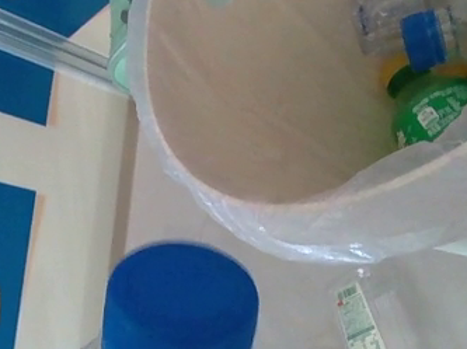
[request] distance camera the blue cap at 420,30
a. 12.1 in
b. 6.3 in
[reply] a
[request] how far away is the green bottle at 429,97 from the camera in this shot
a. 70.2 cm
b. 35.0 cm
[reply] b
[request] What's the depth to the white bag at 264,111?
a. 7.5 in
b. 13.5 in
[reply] b
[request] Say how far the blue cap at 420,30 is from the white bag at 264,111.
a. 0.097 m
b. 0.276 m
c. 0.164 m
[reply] a
